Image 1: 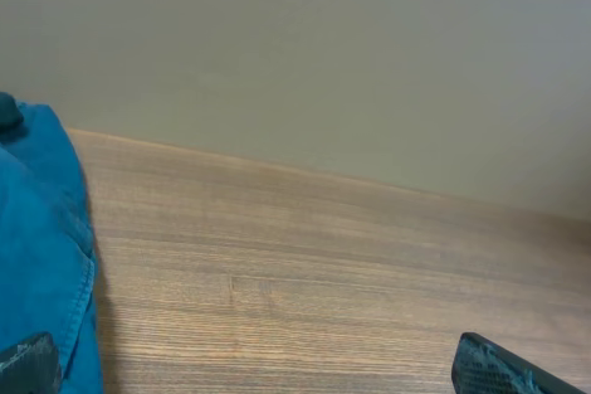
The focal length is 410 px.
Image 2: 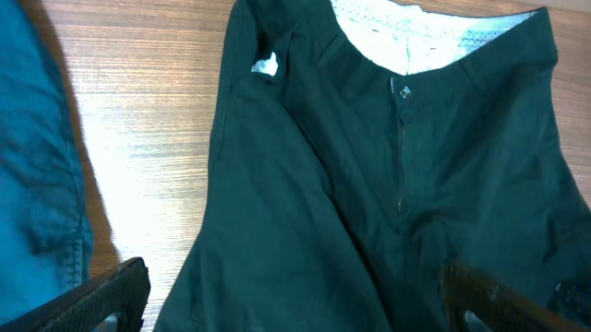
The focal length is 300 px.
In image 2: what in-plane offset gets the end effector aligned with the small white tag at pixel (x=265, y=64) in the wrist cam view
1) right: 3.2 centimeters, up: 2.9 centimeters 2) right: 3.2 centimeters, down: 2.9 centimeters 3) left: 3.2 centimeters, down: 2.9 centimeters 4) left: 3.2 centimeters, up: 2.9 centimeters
4)

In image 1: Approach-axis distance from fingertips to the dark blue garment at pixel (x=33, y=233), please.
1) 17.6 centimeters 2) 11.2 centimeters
1)

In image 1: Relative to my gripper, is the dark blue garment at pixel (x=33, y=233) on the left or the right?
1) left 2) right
1)

